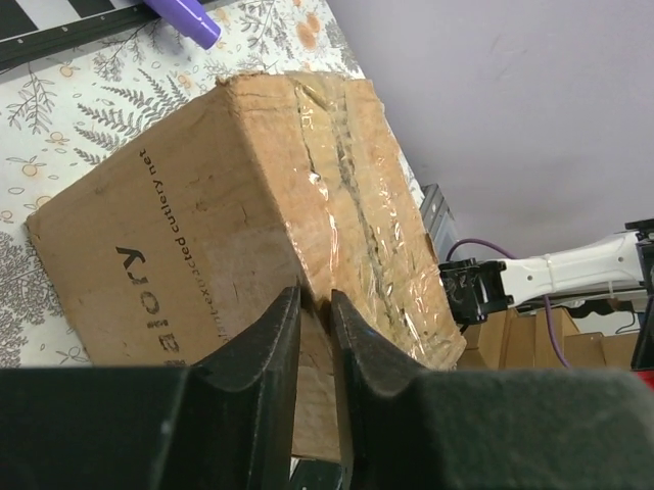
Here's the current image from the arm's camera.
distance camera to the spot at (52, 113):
290 mm
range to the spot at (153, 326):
211 mm
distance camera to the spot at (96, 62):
323 mm
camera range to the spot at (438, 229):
782 mm
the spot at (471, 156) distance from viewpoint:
735 mm
